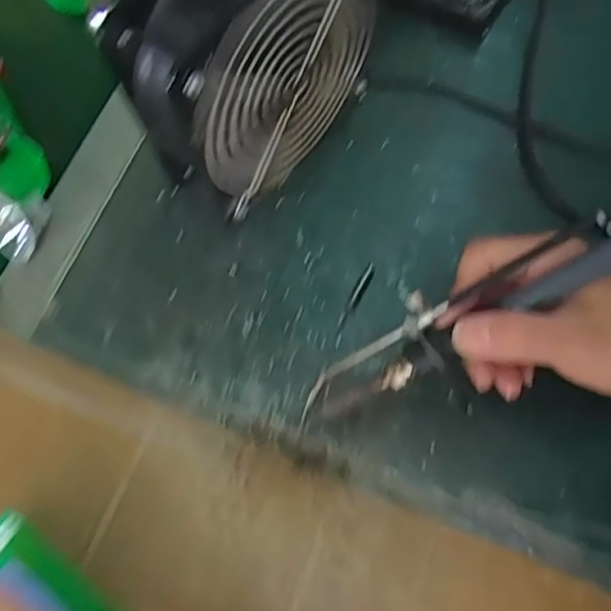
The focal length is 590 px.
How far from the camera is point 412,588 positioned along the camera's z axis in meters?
0.307

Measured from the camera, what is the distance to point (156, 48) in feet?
0.860

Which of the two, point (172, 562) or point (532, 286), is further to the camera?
point (172, 562)

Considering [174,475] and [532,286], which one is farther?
[174,475]

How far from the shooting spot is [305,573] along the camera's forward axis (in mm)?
311

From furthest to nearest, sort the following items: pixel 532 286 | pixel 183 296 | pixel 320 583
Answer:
pixel 183 296 > pixel 320 583 > pixel 532 286

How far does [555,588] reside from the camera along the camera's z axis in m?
0.300

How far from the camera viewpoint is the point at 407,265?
36.3cm

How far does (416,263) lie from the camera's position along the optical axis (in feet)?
1.190

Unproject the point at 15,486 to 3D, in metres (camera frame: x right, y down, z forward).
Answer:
(-0.160, 0.099, 0.329)

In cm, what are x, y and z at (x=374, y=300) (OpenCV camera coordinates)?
(4.1, -0.4, 35.8)

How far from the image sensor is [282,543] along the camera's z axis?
316 mm

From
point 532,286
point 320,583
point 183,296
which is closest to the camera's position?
point 532,286

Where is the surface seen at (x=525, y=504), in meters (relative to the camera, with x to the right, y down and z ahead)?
(0.113, 0.101, 0.320)

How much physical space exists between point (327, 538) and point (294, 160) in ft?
0.723

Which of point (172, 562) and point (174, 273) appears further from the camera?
point (174, 273)

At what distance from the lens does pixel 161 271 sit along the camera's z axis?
36.7 cm

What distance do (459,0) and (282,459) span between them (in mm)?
321

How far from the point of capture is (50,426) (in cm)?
33.9

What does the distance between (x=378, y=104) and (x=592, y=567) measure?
11.32 inches

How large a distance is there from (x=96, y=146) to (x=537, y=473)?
1.044 feet

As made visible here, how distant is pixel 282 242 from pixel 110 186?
117 mm

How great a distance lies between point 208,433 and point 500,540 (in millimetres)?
159
